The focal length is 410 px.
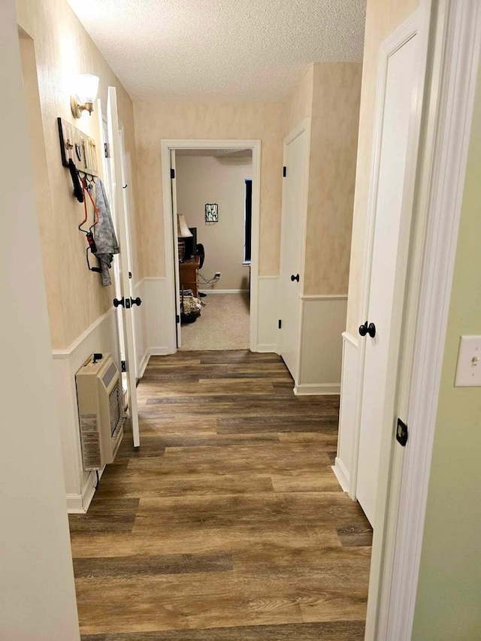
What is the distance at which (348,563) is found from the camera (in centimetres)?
182

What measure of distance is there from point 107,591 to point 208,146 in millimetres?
3655

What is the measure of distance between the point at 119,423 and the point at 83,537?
68 centimetres

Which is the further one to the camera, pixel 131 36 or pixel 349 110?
pixel 349 110

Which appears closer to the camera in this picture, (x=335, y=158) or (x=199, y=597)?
(x=199, y=597)

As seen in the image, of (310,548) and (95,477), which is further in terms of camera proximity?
(95,477)

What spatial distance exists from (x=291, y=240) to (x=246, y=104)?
4.60 feet

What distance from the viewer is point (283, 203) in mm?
4051

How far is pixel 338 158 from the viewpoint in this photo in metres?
3.16

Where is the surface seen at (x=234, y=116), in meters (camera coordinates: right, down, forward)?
(-0.06, -1.95, 3.97)

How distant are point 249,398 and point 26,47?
266cm

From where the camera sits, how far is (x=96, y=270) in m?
2.53

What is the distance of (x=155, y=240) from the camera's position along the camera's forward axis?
13.7 ft

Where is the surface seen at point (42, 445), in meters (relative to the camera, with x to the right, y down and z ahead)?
(-0.47, 0.30, 0.99)

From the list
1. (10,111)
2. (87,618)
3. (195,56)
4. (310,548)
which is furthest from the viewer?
(195,56)

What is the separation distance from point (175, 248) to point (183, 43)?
203cm

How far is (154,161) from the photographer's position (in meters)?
4.03

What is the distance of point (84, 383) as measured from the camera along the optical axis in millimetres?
2100

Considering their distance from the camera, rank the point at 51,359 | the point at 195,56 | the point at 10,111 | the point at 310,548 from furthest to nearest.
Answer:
the point at 195,56, the point at 310,548, the point at 51,359, the point at 10,111

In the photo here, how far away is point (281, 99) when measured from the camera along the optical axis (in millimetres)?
3857

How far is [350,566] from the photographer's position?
1.81m

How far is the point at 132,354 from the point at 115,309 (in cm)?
66

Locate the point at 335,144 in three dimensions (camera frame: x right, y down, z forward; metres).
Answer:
(0.72, -1.33, 3.13)
